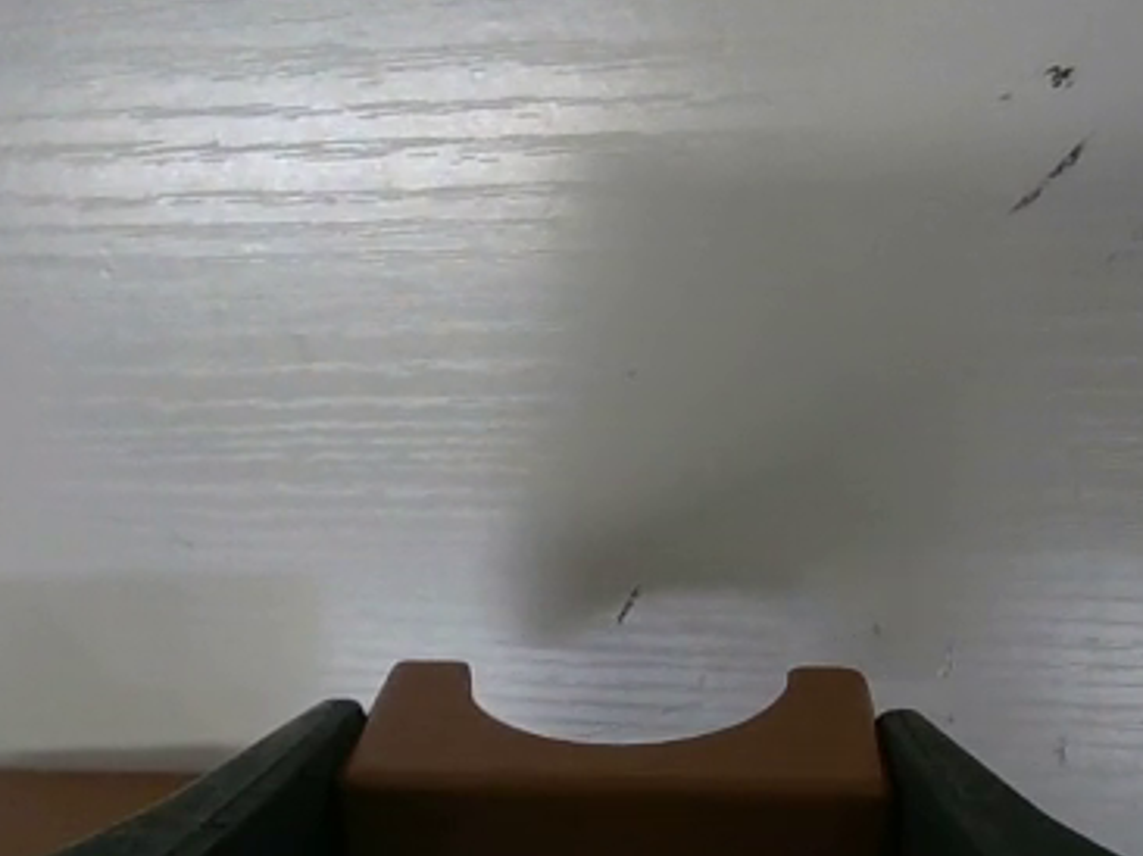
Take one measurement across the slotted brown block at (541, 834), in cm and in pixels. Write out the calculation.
Real size: about 5.6 cm
Endpoints: (347, 831), (884, 840)
Size in pixels = sqrt((884 - 347)^2 + (840 - 831)^2) = 537 px
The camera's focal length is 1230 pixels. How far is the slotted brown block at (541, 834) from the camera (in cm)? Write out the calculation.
Depth = focal length * real size / size in pixels = 1230 * 5.6 / 537 = 12.8 cm
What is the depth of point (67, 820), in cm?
19.1
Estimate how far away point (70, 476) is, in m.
0.18
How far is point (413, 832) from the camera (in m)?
0.13
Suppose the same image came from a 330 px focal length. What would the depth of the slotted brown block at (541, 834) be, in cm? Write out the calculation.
Depth = focal length * real size / size in pixels = 330 * 5.6 / 537 = 3.4 cm
